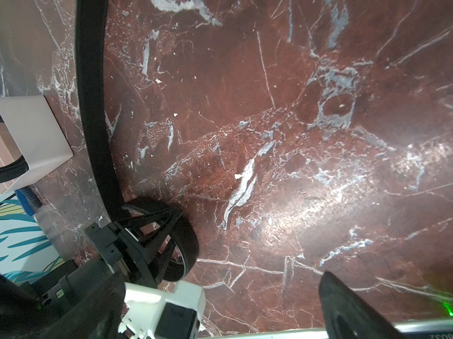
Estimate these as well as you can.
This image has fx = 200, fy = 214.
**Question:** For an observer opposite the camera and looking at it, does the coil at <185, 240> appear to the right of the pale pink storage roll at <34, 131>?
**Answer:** no

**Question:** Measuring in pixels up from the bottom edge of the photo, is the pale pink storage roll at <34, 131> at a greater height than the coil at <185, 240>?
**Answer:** yes

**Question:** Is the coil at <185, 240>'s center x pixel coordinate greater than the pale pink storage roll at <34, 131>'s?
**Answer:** yes

